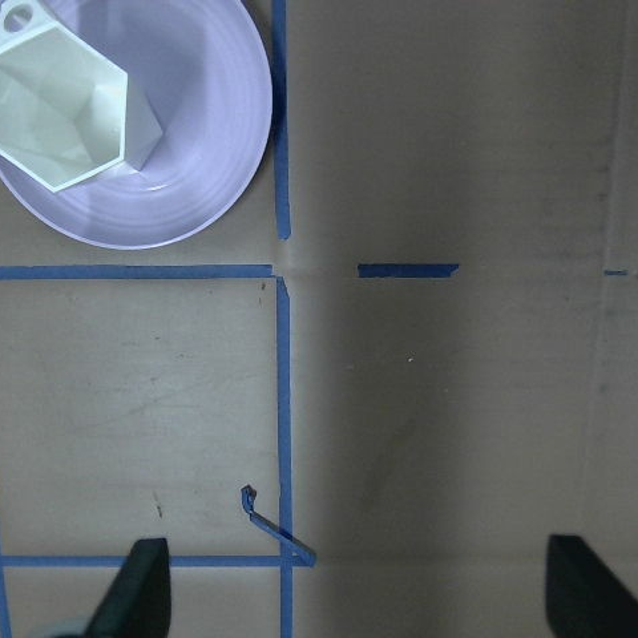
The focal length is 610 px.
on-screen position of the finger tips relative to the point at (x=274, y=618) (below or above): Above
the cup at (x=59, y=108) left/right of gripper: Left
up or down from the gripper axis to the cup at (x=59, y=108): Up
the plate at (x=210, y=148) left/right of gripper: Left
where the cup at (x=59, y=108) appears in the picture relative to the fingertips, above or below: Above
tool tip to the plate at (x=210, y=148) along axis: 28.9cm
